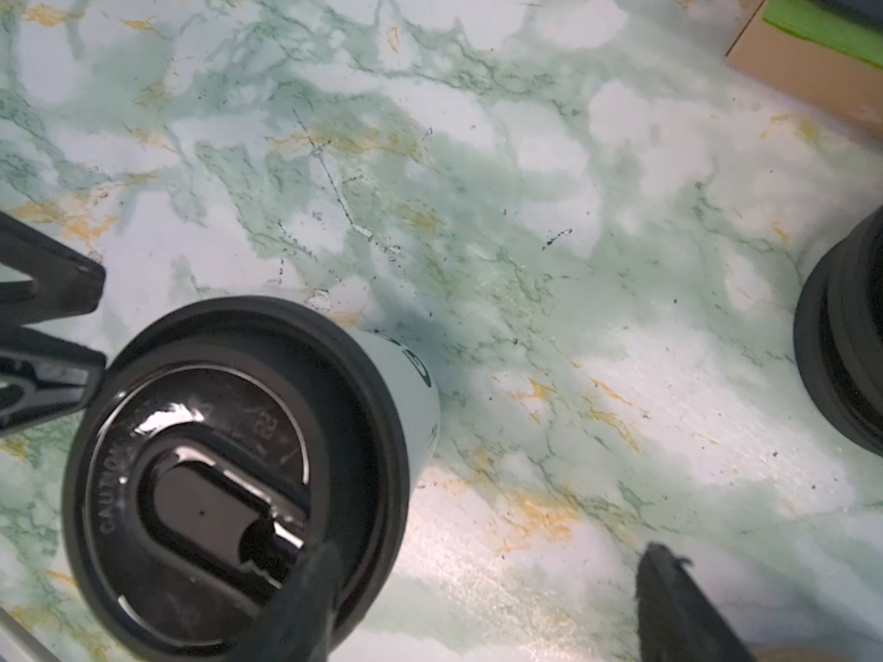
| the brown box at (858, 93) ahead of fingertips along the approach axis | 0.14 metres |
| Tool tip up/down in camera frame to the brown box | up |
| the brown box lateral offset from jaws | right 0.14 metres |
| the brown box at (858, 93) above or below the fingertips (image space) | above |
